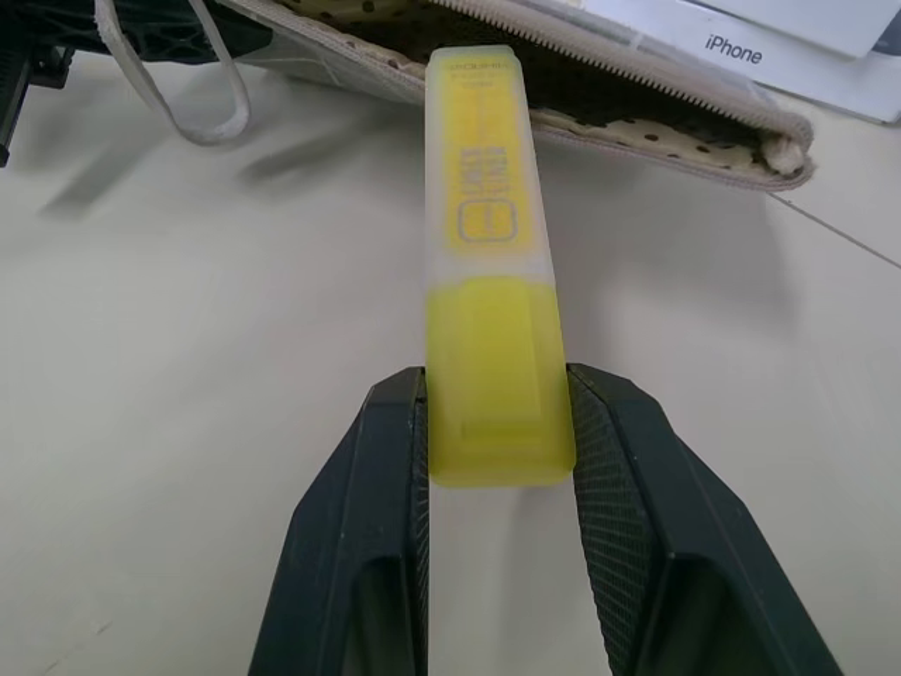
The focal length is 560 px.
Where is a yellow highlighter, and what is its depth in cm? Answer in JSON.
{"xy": [496, 362], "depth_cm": 9.2}
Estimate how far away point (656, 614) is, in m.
0.061
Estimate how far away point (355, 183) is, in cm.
20.4
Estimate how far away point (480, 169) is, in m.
0.115
